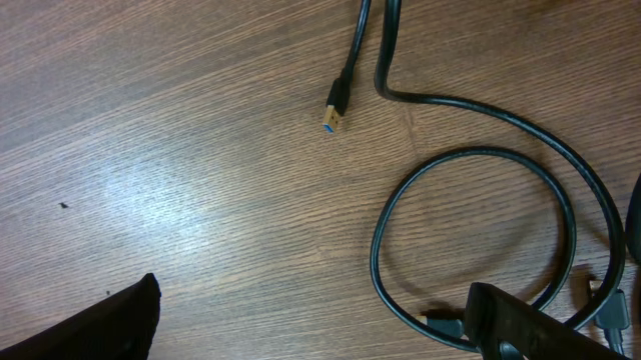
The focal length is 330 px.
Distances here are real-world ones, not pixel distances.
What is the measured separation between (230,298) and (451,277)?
0.488 ft

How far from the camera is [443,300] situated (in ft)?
0.67

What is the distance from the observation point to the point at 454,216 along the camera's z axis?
20.1cm

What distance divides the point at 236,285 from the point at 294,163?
0.312 ft

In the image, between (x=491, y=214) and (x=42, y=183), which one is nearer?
(x=491, y=214)

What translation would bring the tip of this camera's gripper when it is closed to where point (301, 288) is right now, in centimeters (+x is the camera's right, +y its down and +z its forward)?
(-1.0, 3.9, 12.4)

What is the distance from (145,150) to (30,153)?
103 mm

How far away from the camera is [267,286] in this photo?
223 mm

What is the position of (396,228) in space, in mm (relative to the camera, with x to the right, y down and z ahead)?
(50, 32, 208)

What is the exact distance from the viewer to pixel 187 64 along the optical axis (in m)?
0.23

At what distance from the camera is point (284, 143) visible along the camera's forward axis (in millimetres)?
219

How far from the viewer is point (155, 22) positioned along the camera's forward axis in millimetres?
234

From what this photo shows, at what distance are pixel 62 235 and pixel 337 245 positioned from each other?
0.707 feet

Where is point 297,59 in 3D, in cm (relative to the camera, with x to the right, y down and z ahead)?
(-1.3, -8.0, 21.6)

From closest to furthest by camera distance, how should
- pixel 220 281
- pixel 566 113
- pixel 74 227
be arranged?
pixel 566 113 < pixel 220 281 < pixel 74 227

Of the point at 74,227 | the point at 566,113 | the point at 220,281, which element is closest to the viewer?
the point at 566,113

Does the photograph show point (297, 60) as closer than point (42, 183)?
Yes

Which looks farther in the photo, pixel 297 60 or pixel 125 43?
pixel 125 43

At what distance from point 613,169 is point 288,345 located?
22.8 centimetres

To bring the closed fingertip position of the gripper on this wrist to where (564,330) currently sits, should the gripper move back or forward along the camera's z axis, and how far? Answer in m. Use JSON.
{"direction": "back", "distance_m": 0.029}

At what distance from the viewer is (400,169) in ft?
0.68

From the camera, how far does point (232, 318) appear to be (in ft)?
0.75

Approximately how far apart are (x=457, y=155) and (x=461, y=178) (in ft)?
0.05

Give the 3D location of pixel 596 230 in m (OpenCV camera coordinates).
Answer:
(0.163, 0.030, 0.188)

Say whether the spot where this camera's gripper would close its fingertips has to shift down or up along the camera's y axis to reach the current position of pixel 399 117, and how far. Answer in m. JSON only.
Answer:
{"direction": "up", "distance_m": 0.074}

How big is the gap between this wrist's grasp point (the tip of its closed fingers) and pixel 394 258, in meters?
0.12

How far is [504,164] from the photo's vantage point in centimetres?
19.6
